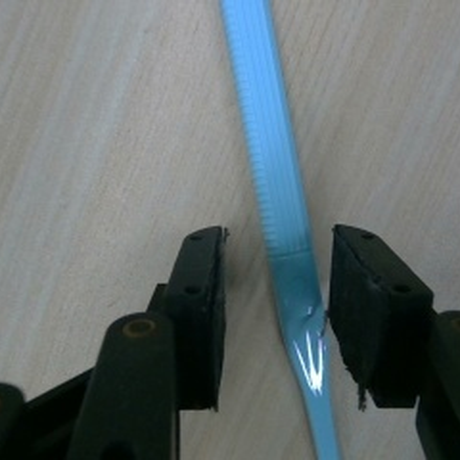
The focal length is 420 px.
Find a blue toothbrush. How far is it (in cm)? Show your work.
Position in the image: (299, 299)
Edge pixels: (262, 232), (308, 224)
Size in the image = sqrt((308 - 262)**2 + (232 - 224)**2) = 47 px
Physical size ~ 1.2 cm
Distance = focal length * physical size / size in the image = 420 * 1.2 / 47 = 10.7 cm
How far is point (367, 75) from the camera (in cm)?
11.2
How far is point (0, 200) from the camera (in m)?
0.118
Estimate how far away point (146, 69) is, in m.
0.113
